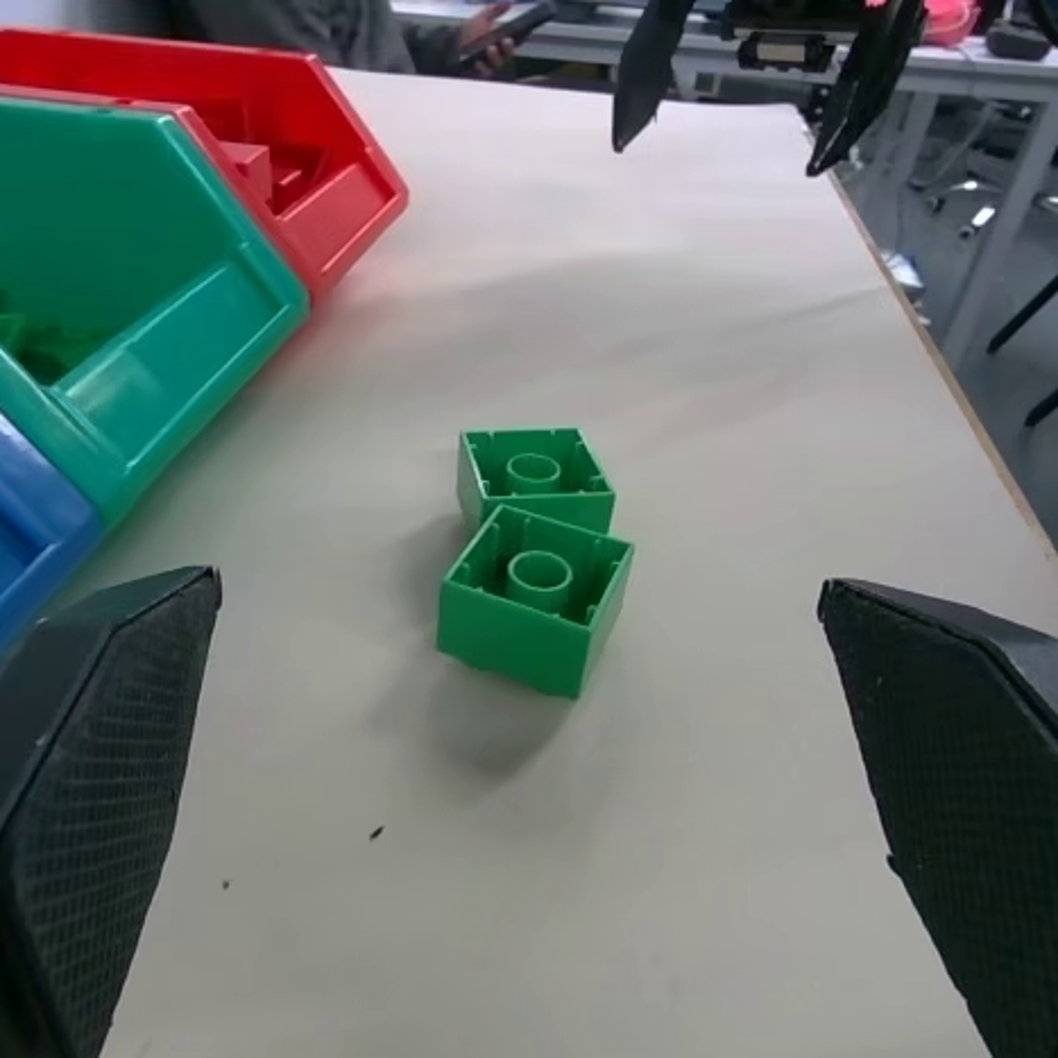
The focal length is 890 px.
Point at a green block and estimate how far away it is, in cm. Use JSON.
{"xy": [533, 594], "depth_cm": 17.8}
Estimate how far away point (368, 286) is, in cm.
35.4
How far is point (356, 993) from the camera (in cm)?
13.4
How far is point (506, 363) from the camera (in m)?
0.30
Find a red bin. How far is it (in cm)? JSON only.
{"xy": [266, 114], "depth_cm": 35.4}
